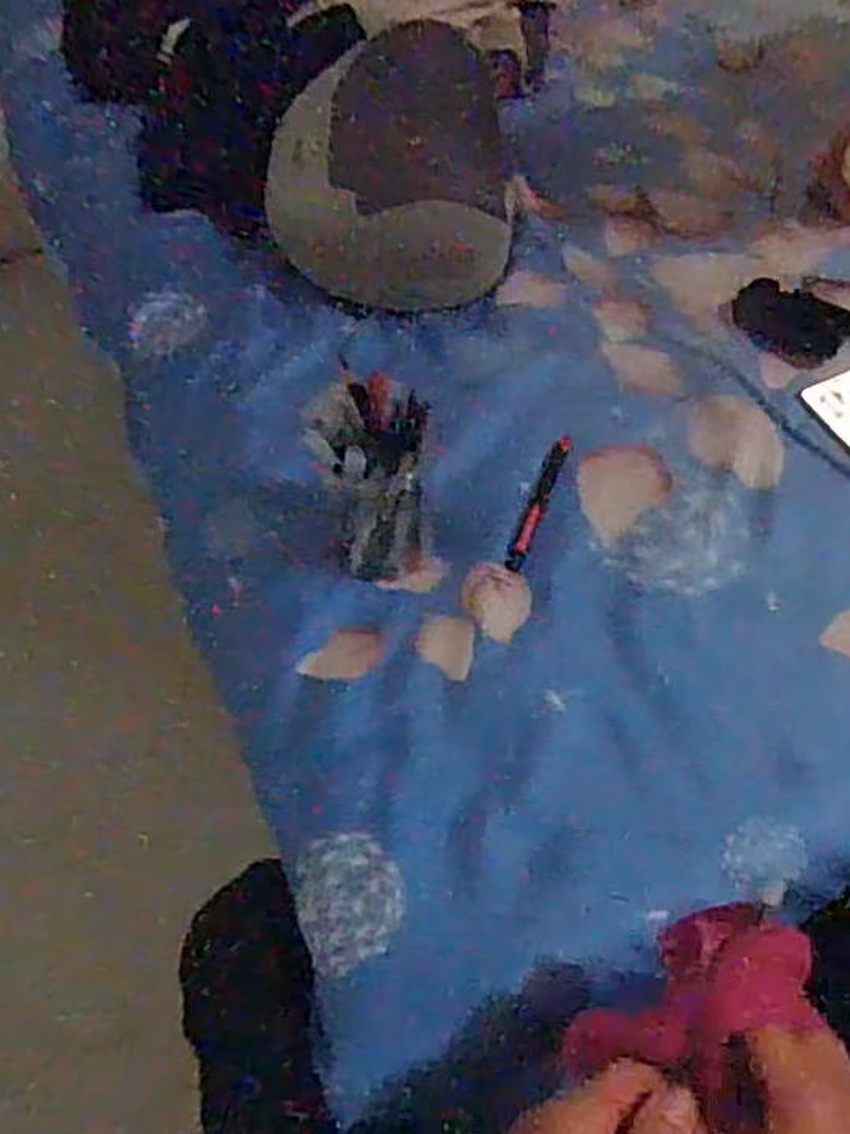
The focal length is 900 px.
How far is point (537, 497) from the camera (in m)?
0.727
